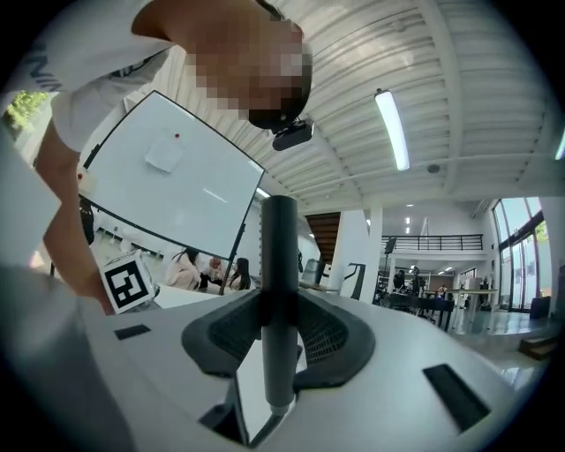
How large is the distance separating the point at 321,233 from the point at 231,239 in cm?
405.9

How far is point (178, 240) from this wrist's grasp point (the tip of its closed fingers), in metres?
0.93

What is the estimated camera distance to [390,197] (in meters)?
2.40

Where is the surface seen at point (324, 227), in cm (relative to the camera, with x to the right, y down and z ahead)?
(146.1, 13.8, 445.1)

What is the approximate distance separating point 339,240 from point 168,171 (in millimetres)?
3448

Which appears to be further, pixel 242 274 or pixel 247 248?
pixel 247 248

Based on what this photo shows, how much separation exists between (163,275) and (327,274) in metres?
3.99

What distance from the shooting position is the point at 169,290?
1.936ft

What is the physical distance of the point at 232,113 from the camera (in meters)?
1.81

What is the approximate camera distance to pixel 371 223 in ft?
8.50

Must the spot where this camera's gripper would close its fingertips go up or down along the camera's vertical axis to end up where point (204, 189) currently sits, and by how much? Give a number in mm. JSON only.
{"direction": "up", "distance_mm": 298}

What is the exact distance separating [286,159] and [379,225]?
2435 millimetres

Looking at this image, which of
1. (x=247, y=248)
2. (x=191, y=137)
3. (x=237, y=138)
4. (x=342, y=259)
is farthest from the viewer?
(x=247, y=248)

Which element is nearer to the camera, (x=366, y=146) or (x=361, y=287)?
(x=366, y=146)

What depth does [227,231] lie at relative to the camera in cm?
100.2

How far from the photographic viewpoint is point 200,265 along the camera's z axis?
1878 mm

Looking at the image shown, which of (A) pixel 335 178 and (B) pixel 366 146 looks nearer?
(B) pixel 366 146

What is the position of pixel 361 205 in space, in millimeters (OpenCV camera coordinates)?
(1901, -432, 2895)

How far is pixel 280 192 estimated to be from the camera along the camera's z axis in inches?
145.03

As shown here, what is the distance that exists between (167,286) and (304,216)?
14.472ft

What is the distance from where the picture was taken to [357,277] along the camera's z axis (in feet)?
8.70

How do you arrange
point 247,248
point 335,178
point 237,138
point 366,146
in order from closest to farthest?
point 366,146 < point 237,138 < point 335,178 < point 247,248

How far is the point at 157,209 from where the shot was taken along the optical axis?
648mm

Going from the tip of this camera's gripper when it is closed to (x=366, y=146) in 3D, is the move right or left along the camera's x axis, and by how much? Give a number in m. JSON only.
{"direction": "right", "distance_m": 1.362}

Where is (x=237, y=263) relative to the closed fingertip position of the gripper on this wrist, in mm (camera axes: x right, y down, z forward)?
(-682, 566, 1841)

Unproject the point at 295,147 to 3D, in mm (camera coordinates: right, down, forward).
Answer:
(250, -1406, 2284)

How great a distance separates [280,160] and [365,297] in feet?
10.64
